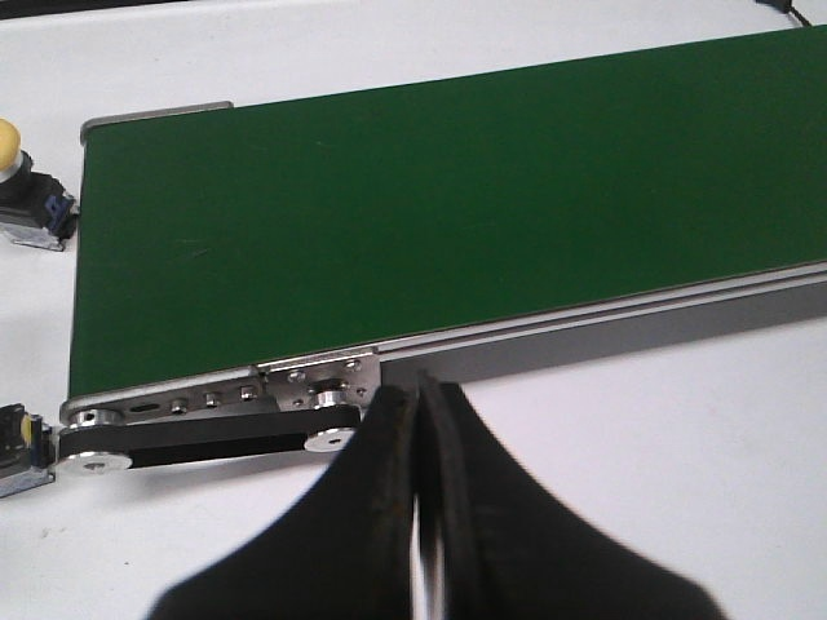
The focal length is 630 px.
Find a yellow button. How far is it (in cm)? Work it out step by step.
Pixel: (9, 136)
Endpoints: (10, 124), (10, 165)
Apparent span = 165 - 124 = 41 px
Physical span: about 2.2 cm
Depth = focal length * physical span / apparent span = 630 * 2.2 / 41 = 33.8 cm
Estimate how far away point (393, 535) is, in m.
0.072
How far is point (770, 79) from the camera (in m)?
0.356
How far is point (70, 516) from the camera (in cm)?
30.4
